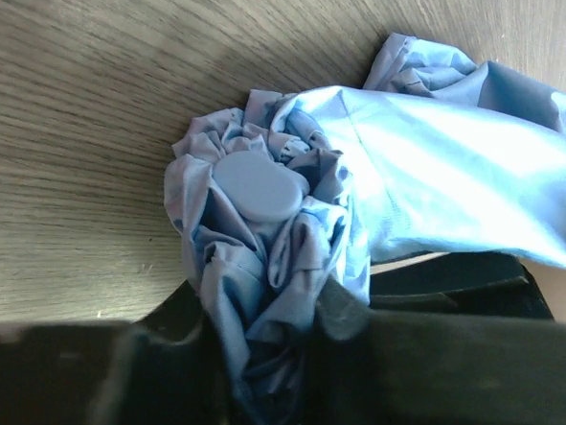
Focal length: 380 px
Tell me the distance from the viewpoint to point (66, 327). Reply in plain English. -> Maybe 1.3 inches.
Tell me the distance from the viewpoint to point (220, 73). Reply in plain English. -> About 4.2 inches from the camera.
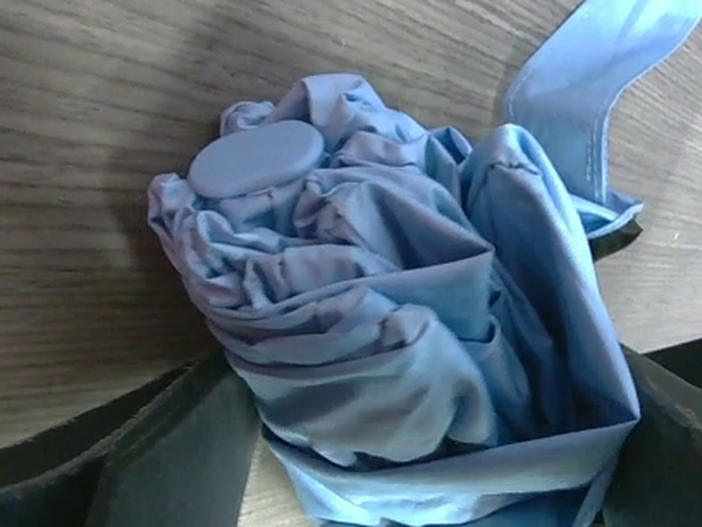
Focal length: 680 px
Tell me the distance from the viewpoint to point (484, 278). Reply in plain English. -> Maybe 4.1 inches.
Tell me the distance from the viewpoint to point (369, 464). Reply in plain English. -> About 4.7 inches from the camera.
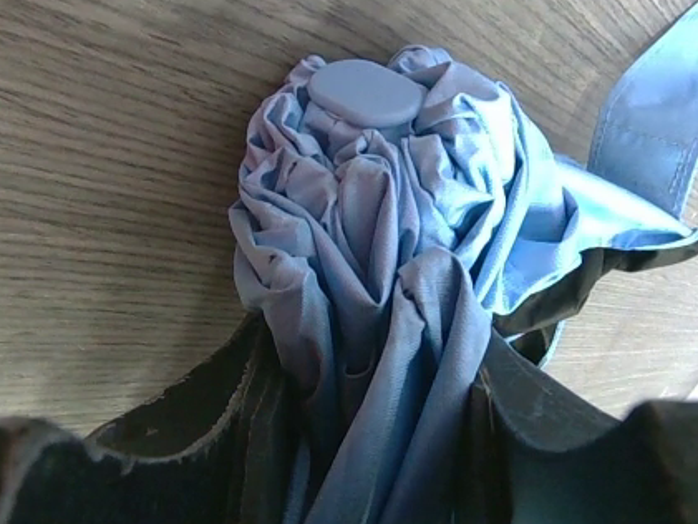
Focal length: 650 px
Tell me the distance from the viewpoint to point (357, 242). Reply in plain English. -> Maybe 4.0 inches.
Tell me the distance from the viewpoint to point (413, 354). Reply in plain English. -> About 3.8 inches from the camera.
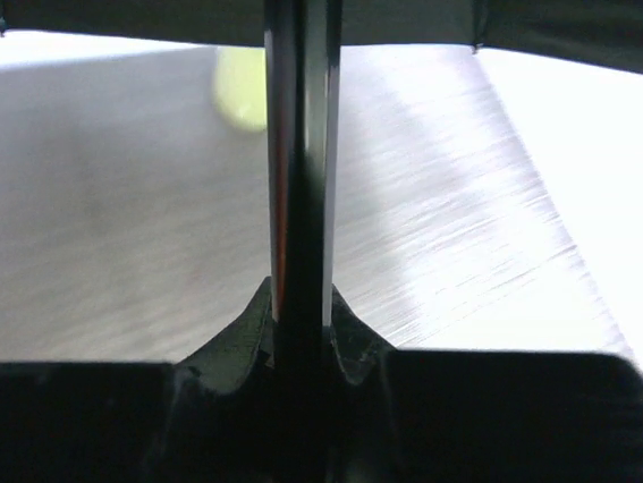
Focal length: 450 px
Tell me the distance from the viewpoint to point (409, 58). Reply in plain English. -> Maybe 24.9 inches.
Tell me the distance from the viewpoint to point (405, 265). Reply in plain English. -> About 20.9 inches from the camera.
